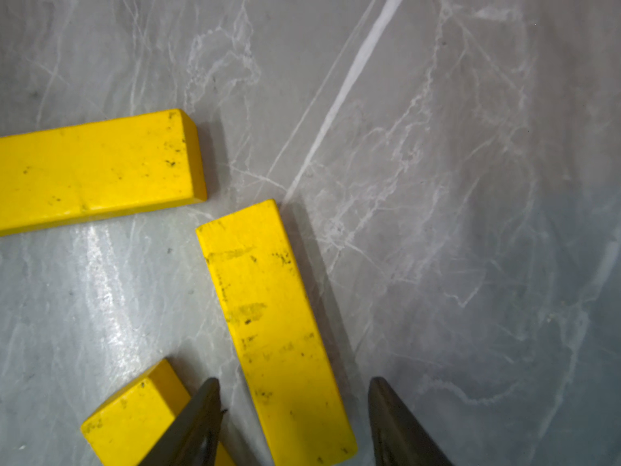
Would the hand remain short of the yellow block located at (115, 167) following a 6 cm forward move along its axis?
no
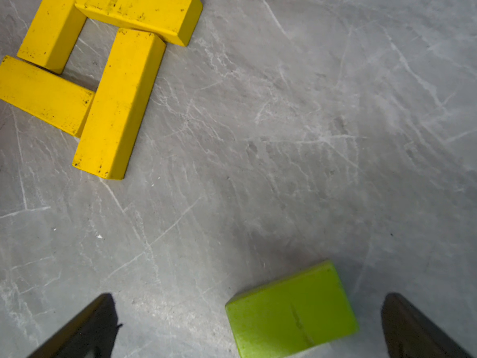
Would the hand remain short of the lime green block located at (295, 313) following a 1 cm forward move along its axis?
yes
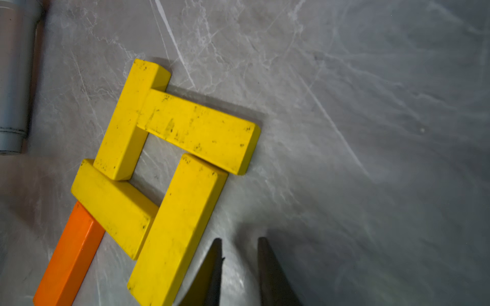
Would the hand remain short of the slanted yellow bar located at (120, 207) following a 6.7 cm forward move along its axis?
no
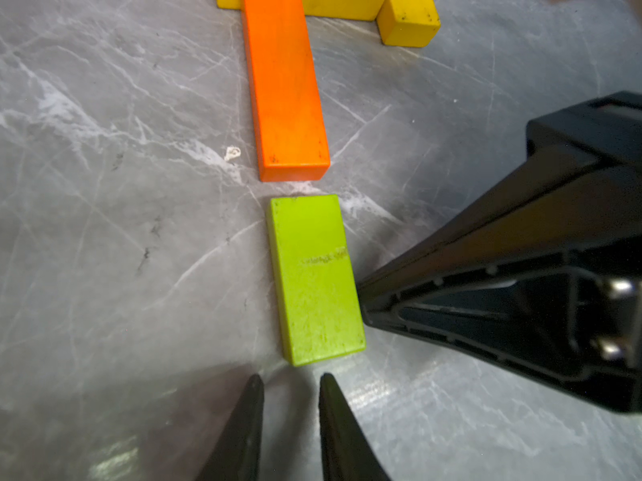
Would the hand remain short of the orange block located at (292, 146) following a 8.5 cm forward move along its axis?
no
